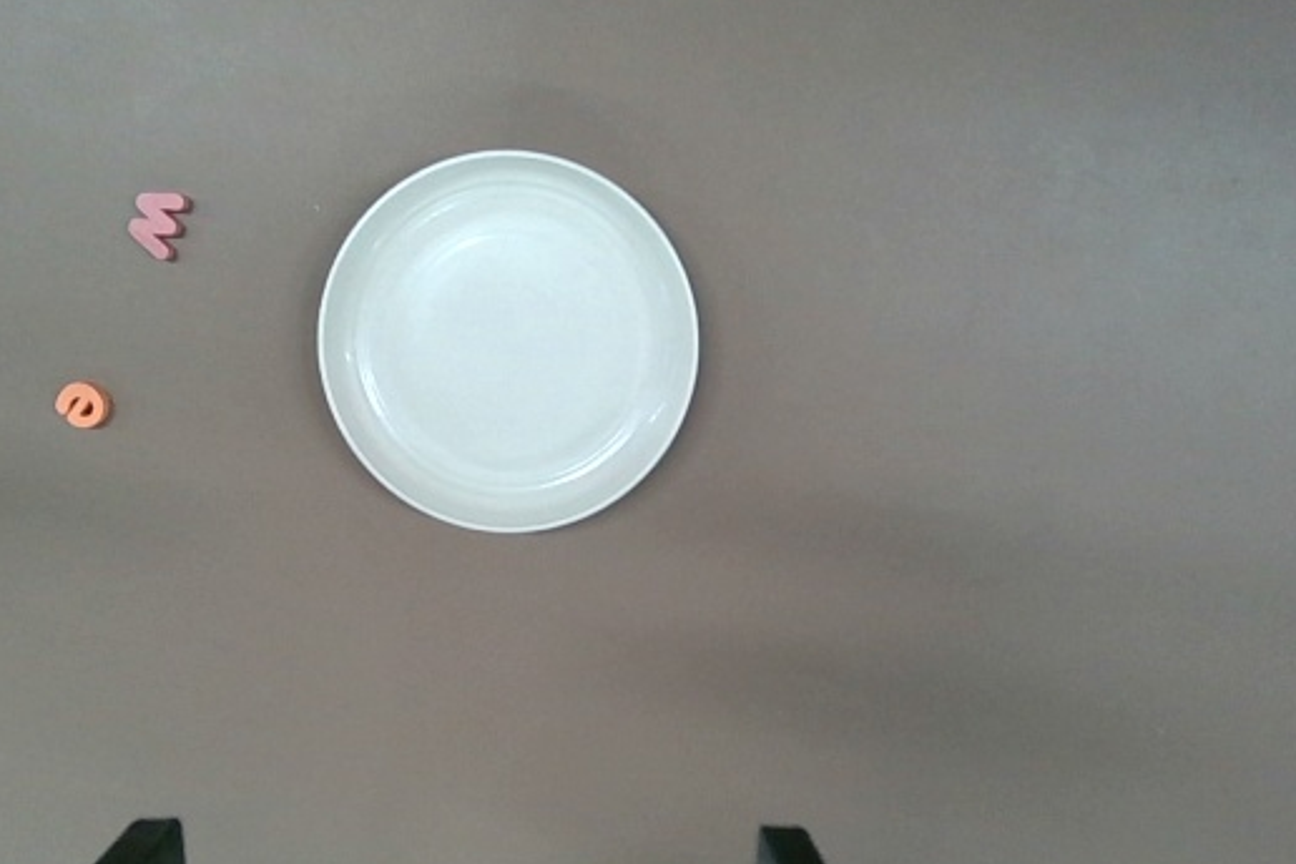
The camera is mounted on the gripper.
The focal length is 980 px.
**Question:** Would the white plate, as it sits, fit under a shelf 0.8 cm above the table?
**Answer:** no

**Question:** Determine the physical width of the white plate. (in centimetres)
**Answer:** 20

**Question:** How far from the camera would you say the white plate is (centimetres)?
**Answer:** 52

